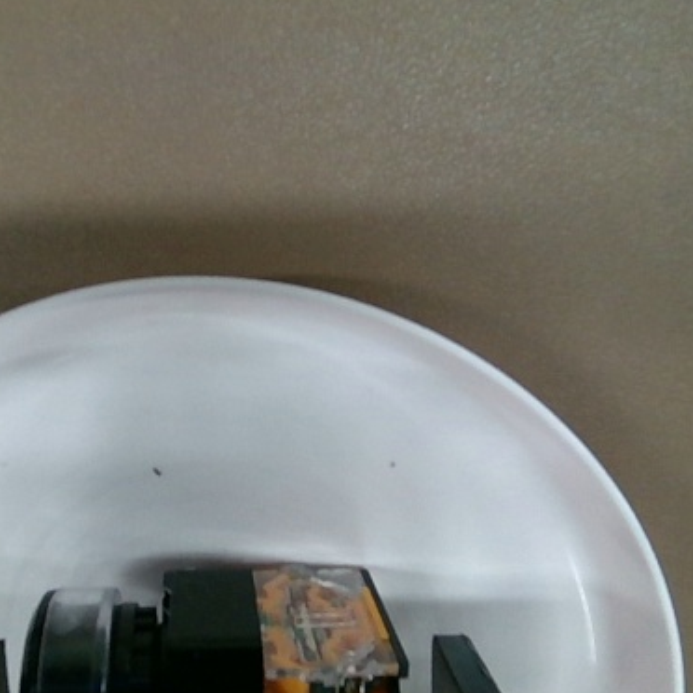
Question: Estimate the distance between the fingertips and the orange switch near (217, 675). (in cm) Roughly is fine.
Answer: Approx. 4 centimetres.

